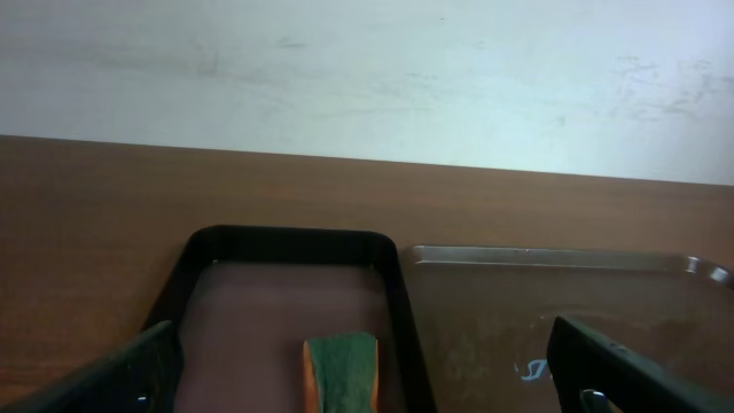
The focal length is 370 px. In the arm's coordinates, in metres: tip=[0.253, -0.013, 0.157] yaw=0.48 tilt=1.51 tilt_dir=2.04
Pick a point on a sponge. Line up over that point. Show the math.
Sponge: pixel (340, 356)
Where the gripper would land: below the picture
Offset right in the picture ~ -0.002 m
Offset up in the picture ~ 0.104 m
Picture right, in the arm's axes = (cos(yaw), sin(yaw)) = (cos(0.48), sin(0.48)) = (0.887, 0.462)
Picture up, in the arm's axes = (-sin(yaw), cos(yaw)) = (-0.462, 0.887)
Move = offset right * picture right + offset up * picture up = -0.002 * (0.887, 0.462) + 0.104 * (-0.462, 0.887) = (-0.050, 0.091) m
Target = tip + move = (0.253, -0.013) + (-0.050, 0.091) = (0.203, 0.078) m
Length of the move = sqrt((-0.050)**2 + 0.091**2) = 0.104 m
Lined up already (within 0.02 m)? 0.104 >= 0.02, so no
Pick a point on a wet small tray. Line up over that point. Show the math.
Wet small tray: pixel (490, 294)
Where the gripper would land: below the picture
Offset right in the picture ~ 0.141 m
Offset up in the picture ~ 0.213 m
Picture right, in the arm's axes = (cos(yaw), sin(yaw)) = (cos(0.48), sin(0.48)) = (0.887, 0.462)
Picture up, in the arm's axes = (-sin(yaw), cos(yaw)) = (-0.462, 0.887)
Move = offset right * picture right + offset up * picture up = 0.141 * (0.887, 0.462) + 0.213 * (-0.462, 0.887) = (0.027, 0.254) m
Target = tip + move = (0.253, -0.013) + (0.027, 0.254) = (0.280, 0.241) m
Length of the move = sqrt(0.027**2 + 0.254**2) = 0.255 m
Lined up already (within 0.02 m)? 0.255 >= 0.02, so no
